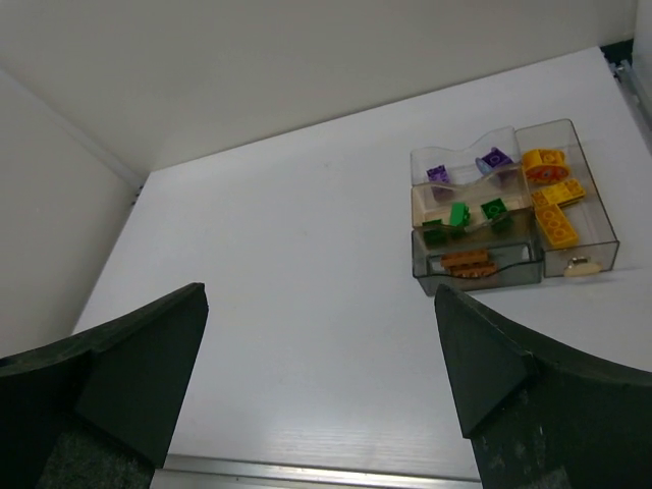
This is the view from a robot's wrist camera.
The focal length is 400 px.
Query: What is the fingertip distance to the container at (514, 267)? (in metres) Reply in plain English.
Result: 0.408 m.
